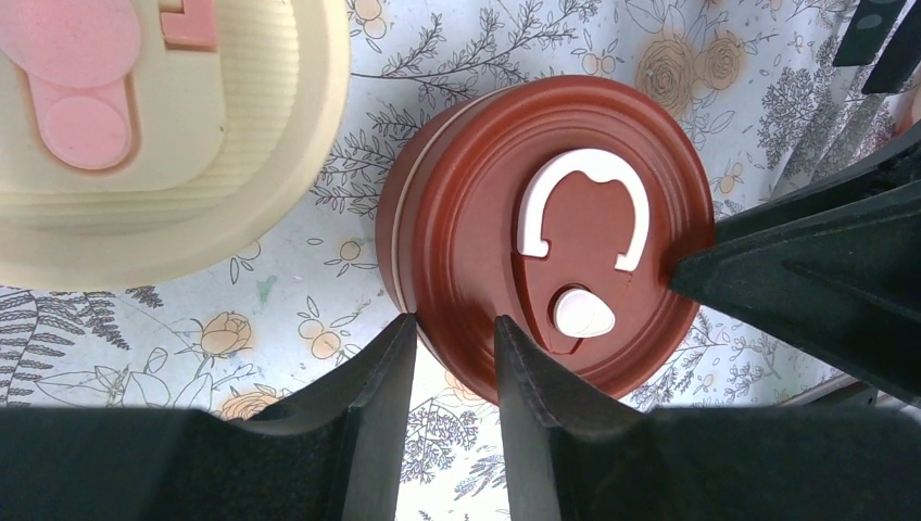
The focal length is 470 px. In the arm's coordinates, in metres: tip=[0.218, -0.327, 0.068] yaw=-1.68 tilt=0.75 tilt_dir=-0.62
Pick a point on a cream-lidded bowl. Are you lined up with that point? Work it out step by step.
Cream-lidded bowl: pixel (167, 129)
Where the gripper would land if lowered straight down: (456, 324)
Error right in the image ≈ -0.073 m
Error up in the image ≈ 0.058 m
Image right, in the arm's axes = (cos(yaw), sin(yaw)) = (cos(-1.68), sin(-1.68)) = (-0.109, -0.994)
Image up, in the arm's axes = (-sin(yaw), cos(yaw)) = (0.994, -0.109)
Move = error right × image right + error up × image up = -0.073 × (-0.109, -0.994) + 0.058 × (0.994, -0.109) = (0.066, 0.066) m
Target = tip + move = (0.218, -0.327) + (0.066, 0.066) = (0.284, -0.261) m
Distance to move = √(0.066² + 0.066²) = 0.093 m
Lined up (within 0.02 m)? 0.093 ≥ 0.02, so no
